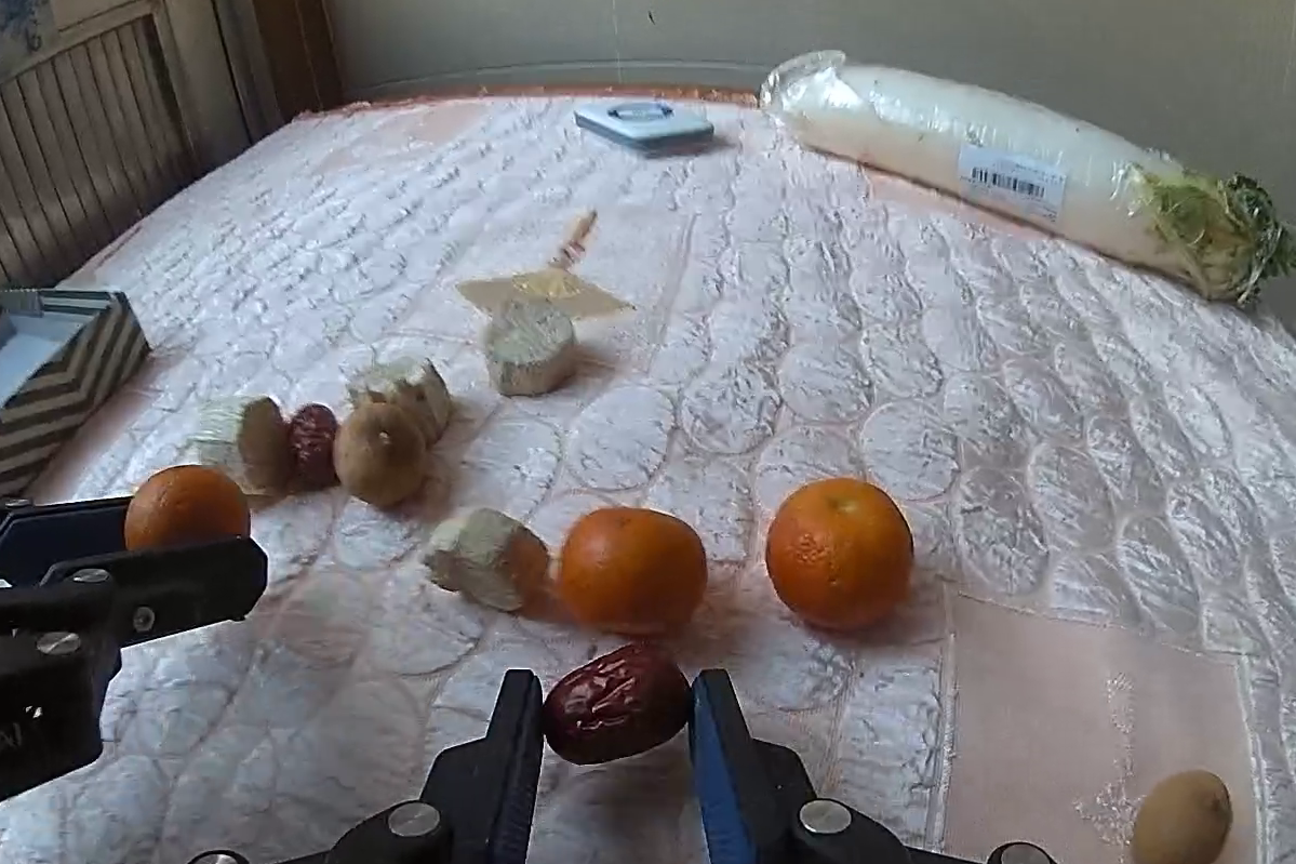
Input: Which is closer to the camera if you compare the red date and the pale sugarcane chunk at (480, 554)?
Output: The red date.
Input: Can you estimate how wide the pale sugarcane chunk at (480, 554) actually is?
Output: Roughly 2.7 centimeters.
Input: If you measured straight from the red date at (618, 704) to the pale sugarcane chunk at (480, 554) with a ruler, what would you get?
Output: Roughly 4.7 centimeters.
